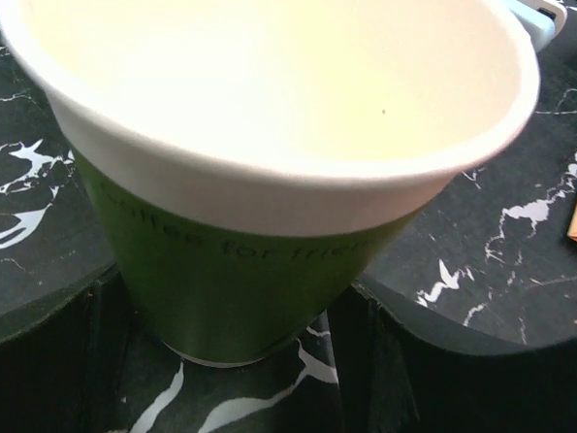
Which one's further back, pixel <480, 19> or pixel <277, 338>?
A) pixel <277, 338>
B) pixel <480, 19>
A
Distance of pixel <536, 317> relative to pixel <237, 166>?
A) 13.4 inches
B) 6.9 inches
B
closer to camera: pixel <74, 327> or pixel <536, 317>?
A) pixel <74, 327>
B) pixel <536, 317>
A
